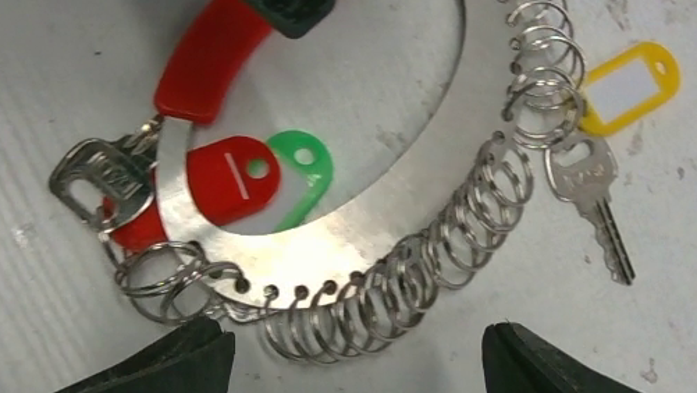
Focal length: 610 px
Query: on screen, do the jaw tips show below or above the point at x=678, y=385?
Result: above
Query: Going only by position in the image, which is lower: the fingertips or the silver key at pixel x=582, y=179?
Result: the fingertips
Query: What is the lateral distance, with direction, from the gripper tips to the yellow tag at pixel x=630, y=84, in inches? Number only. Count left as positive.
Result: -3.7
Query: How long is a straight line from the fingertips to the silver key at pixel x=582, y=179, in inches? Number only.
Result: 3.9
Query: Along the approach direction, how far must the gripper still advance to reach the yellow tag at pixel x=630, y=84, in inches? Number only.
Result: 3.8
